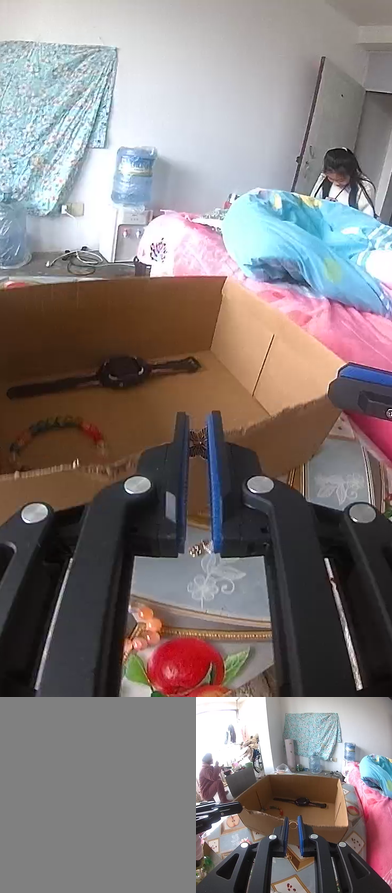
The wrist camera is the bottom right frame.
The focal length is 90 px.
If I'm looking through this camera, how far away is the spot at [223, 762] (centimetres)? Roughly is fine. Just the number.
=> 193
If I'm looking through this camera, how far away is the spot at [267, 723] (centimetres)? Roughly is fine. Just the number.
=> 139
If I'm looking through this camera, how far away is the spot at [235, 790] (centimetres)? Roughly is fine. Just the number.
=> 146
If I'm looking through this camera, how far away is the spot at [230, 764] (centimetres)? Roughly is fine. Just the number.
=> 216
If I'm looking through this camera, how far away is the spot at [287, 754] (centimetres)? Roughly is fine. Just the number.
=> 203
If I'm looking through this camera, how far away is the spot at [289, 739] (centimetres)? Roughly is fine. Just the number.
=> 184
